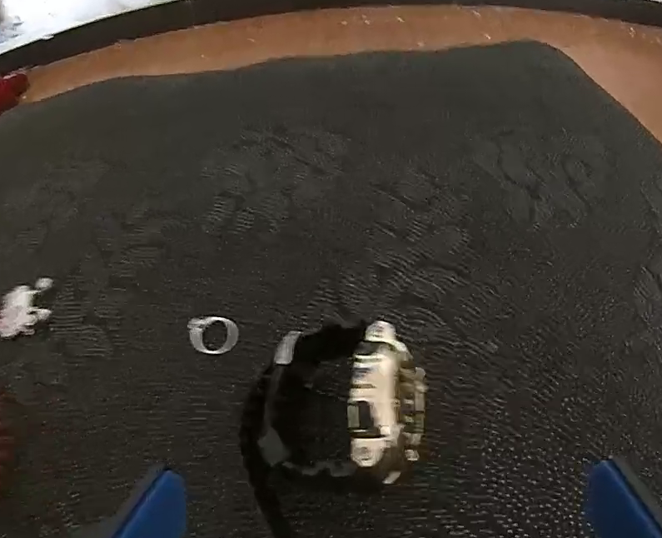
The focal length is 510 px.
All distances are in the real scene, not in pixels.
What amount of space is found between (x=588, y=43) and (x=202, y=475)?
4.878ft

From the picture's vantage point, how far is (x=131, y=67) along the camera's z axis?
4.342 feet

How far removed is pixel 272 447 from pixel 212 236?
13.4cm

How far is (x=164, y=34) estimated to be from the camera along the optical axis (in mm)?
1430

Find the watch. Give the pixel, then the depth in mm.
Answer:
(353, 406), 157 mm

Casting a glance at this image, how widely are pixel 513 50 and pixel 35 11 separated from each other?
5.322 ft

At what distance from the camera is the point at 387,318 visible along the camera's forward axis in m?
0.226

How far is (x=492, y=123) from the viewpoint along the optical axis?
1.006 ft

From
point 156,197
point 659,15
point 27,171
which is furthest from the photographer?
point 659,15

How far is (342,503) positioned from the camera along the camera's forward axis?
17.8cm

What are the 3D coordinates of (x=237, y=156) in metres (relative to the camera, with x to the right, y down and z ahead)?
(-0.058, -0.070, 0.307)

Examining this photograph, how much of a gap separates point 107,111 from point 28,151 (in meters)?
0.072

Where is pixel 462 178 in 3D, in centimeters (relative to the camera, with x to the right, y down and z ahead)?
(7.2, -5.2, 27.6)

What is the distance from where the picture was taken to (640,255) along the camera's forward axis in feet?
0.768

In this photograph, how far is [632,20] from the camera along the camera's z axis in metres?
1.303

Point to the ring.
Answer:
(213, 334)

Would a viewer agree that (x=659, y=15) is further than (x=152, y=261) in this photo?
Yes

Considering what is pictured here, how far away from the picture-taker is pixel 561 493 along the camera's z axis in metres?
0.168

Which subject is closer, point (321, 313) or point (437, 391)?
point (437, 391)

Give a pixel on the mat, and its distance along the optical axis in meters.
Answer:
[470,181], 0.275 meters
